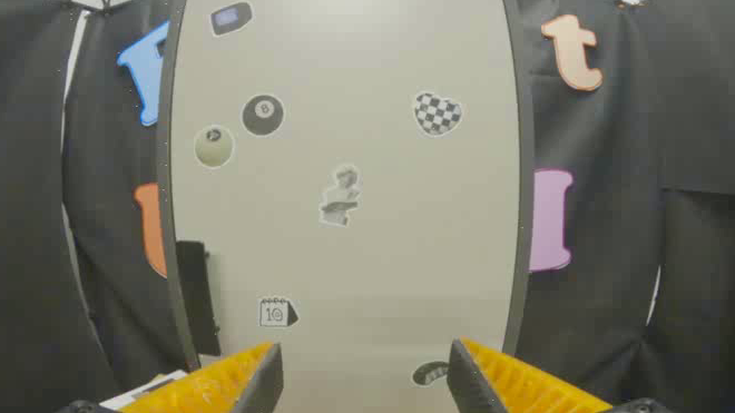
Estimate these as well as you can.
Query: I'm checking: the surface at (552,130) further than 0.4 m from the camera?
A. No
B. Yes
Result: B.
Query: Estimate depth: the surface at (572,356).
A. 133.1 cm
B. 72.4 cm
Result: B.
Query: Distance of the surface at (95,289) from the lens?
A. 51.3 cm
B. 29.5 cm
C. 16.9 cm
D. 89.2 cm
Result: D.
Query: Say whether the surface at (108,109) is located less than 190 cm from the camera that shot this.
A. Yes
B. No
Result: A.
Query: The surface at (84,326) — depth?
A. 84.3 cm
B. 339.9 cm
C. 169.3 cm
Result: A.
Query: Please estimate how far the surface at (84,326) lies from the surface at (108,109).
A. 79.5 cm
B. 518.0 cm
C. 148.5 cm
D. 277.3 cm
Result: A.
